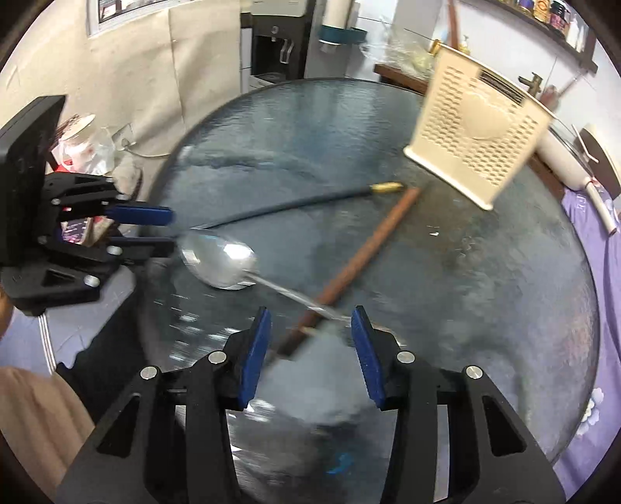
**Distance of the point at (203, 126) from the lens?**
roughly 27.6 cm

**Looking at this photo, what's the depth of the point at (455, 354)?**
roughly 14.2 cm

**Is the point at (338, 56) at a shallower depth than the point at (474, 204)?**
no

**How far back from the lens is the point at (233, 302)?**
roughly 15.3 cm

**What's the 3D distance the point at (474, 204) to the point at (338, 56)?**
roughly 87.3 cm

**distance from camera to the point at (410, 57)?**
roughly 60.8 cm

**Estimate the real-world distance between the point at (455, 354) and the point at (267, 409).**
roughly 13.8 cm

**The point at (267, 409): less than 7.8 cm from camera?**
no

